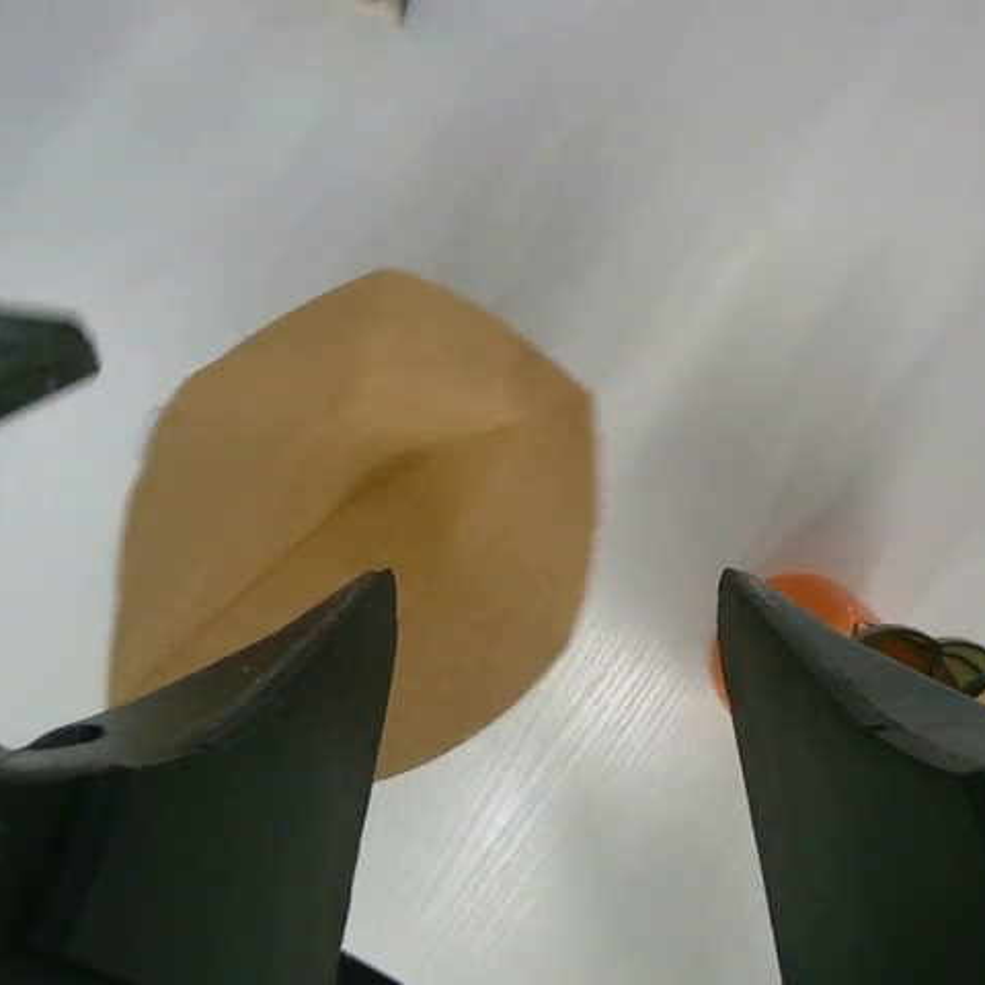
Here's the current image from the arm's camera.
Query: the brown paper coffee filter seen at (384, 429) less than 7.1 in from the end effector fingertips
Options: No | Yes
Result: Yes
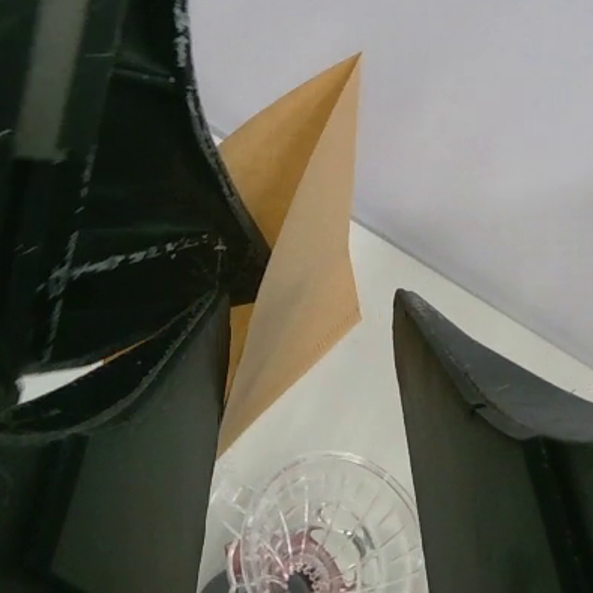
Query: the brown paper coffee filter seen at (288, 158) less than 3.5 in from the end effector fingertips
Options: No | Yes
Result: Yes
